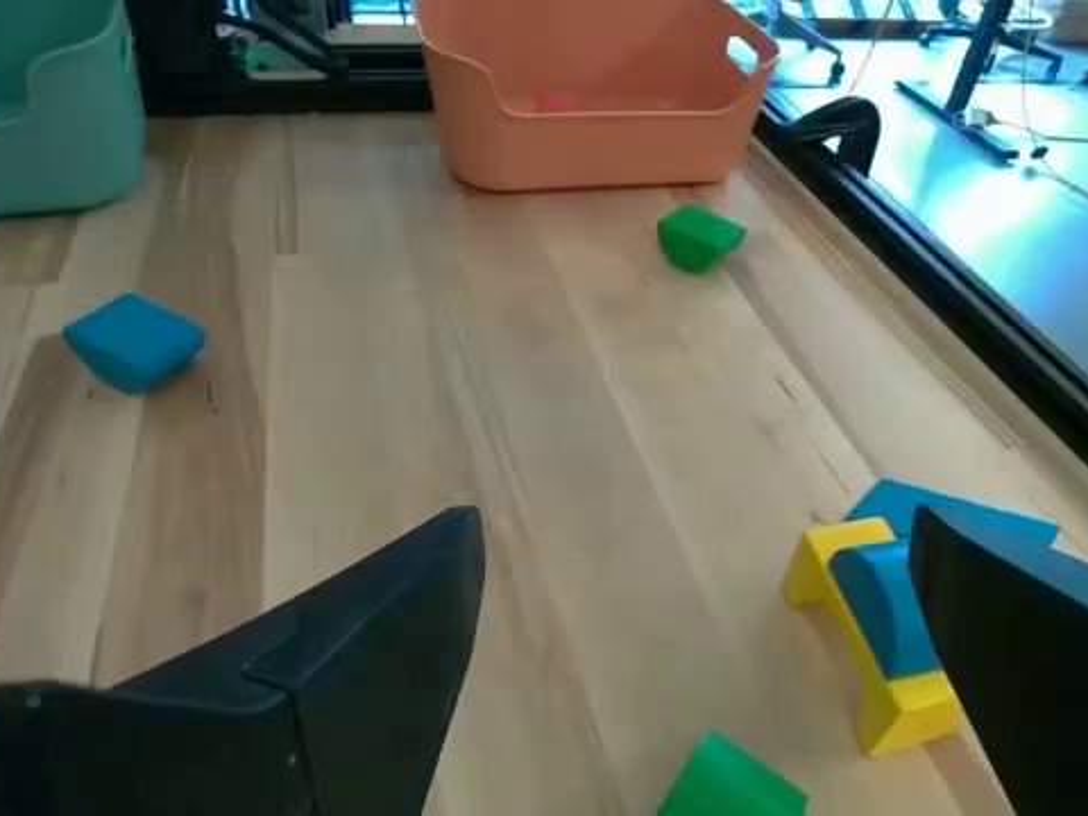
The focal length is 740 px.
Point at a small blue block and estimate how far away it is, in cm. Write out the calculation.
Location: (134, 341)
Opposite edges: (96, 372), (167, 309)
Span in the image = sqrt((167 - 96)^2 + (372 - 309)^2) = 95 px
Physical span ≈ 3.4 cm
Depth = focal length * physical span / span in the image = 740 * 3.4 / 95 = 26.5 cm
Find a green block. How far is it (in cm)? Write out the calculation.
Location: (699, 236)
Opposite edges: (670, 256), (720, 217)
Span in the image = sqrt((720 - 670)^2 + (256 - 217)^2) = 63 px
Physical span ≈ 3.3 cm
Depth = focal length * physical span / span in the image = 740 * 3.3 / 63 = 38.8 cm
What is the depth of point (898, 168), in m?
2.577
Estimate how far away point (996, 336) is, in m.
0.348
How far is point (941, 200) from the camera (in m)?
2.422
